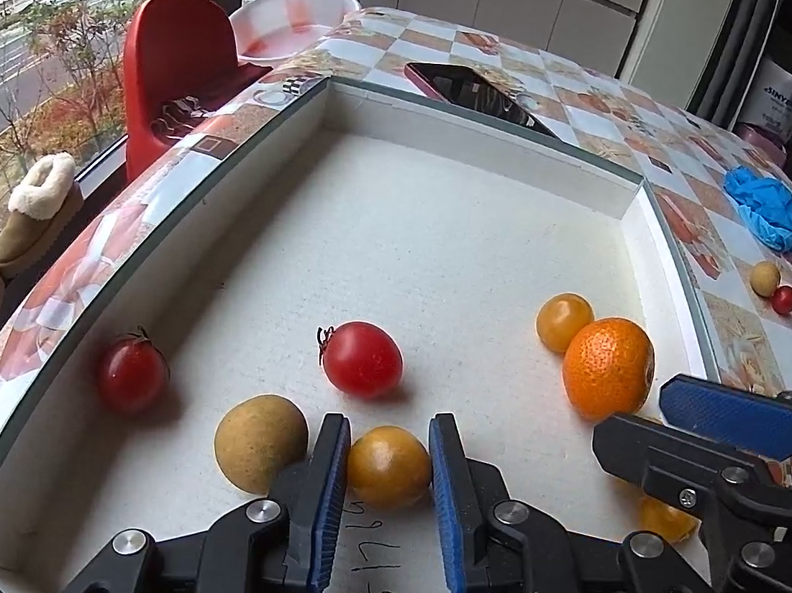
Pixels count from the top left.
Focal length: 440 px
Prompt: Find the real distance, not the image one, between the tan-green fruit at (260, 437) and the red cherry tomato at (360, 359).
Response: about 0.038 m

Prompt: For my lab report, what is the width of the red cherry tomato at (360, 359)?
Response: about 0.023 m

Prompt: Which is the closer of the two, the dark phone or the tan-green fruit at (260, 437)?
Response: the tan-green fruit

